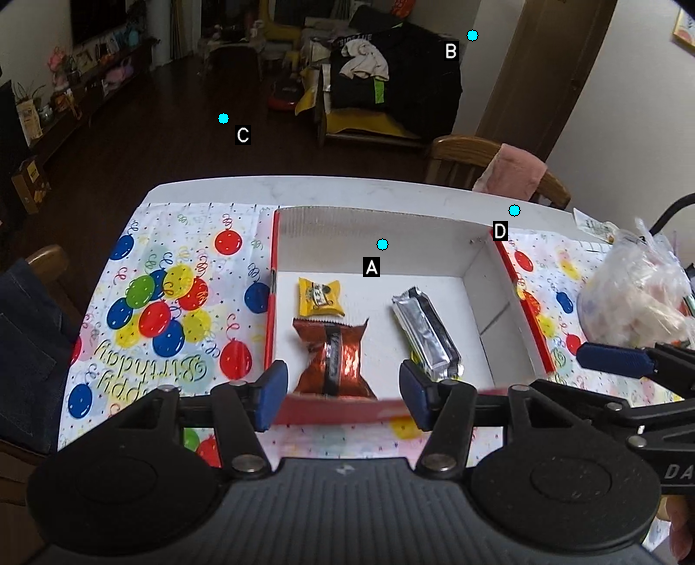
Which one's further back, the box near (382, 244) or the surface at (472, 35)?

The surface at (472, 35)

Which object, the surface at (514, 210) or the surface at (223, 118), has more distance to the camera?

The surface at (223, 118)

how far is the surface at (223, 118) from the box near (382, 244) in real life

Approx. 7.6 feet

